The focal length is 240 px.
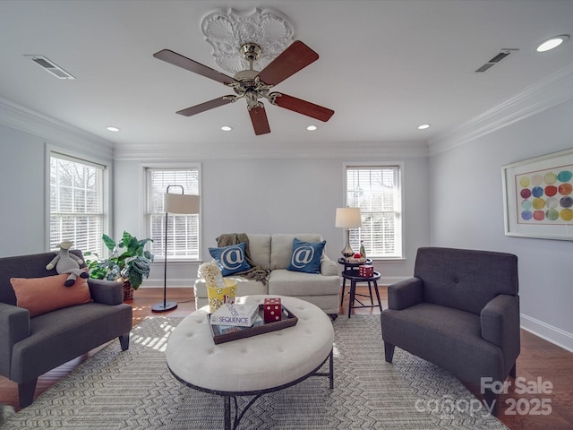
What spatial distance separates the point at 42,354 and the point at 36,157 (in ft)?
8.24

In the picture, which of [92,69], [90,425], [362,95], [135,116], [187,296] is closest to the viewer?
[90,425]

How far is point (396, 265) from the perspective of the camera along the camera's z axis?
13.8 feet

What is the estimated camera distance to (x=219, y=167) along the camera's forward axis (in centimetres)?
422

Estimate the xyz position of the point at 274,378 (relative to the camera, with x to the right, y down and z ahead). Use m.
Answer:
(-0.06, 0.82, 1.21)

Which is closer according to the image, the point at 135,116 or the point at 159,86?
the point at 159,86

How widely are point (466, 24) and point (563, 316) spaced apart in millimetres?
2711

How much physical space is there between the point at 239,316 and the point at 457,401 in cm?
158

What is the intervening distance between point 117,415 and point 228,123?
3.01 meters

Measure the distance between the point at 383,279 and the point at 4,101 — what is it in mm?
5438

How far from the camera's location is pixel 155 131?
3.52m

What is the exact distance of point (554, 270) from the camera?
234 cm

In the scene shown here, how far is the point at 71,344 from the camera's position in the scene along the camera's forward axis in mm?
1779

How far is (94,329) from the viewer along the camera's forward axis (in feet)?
6.36

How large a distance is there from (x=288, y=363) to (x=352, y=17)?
204 cm

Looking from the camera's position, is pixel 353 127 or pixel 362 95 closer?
pixel 362 95

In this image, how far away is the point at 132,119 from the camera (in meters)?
3.09

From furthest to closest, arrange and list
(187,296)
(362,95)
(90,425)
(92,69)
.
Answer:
(187,296) > (362,95) > (92,69) > (90,425)

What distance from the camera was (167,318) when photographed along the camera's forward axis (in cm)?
296

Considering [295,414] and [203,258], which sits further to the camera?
[203,258]

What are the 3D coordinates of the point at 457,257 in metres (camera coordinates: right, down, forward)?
(1.48, 0.37, 2.10)

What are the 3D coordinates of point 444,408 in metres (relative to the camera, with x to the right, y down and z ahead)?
(1.03, 1.26, 1.58)

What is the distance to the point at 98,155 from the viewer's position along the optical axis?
152 inches
